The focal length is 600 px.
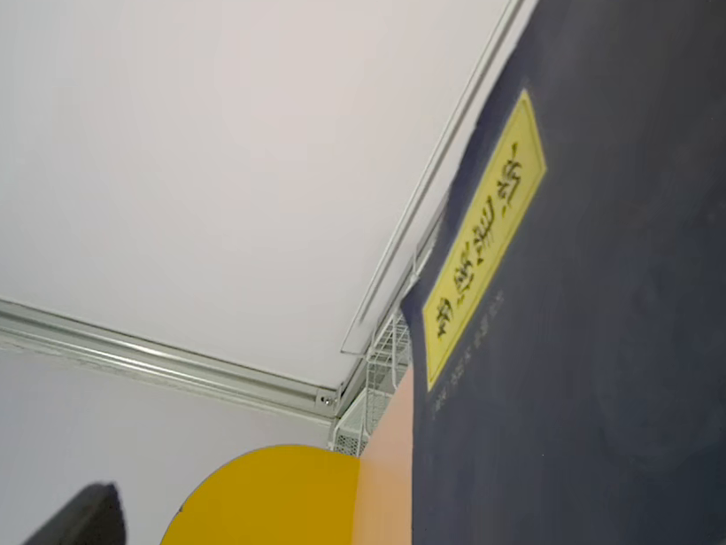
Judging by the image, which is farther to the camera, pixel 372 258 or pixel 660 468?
pixel 372 258

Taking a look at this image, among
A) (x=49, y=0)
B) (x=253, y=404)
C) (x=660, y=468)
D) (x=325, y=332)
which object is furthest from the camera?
(x=253, y=404)

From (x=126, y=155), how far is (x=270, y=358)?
1.157ft

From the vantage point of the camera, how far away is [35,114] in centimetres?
51.9

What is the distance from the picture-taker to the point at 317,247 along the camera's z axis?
0.598m

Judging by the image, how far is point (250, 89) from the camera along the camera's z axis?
44.9 cm

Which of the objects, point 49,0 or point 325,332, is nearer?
point 49,0

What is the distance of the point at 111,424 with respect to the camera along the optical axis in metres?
0.808

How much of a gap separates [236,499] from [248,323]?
0.948 feet

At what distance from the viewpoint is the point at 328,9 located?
37.6 centimetres

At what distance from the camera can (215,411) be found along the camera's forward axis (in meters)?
0.845

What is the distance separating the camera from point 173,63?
44.5 centimetres

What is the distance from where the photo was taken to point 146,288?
2.372ft

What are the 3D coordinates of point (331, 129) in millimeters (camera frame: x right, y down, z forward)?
(-24, -108, 465)

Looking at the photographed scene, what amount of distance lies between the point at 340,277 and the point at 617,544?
0.542 m

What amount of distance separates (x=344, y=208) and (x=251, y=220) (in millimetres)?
101

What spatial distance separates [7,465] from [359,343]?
0.445m

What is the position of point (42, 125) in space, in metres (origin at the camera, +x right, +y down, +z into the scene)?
(-0.287, -0.125, 0.526)

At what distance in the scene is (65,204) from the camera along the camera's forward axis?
61.7cm

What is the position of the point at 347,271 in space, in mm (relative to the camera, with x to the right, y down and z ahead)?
(-14, -4, 618)

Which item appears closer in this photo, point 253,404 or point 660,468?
point 660,468

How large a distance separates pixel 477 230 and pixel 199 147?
16.11 inches

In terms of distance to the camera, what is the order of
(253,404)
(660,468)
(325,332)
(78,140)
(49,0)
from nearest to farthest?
(660,468) < (49,0) < (78,140) < (325,332) < (253,404)
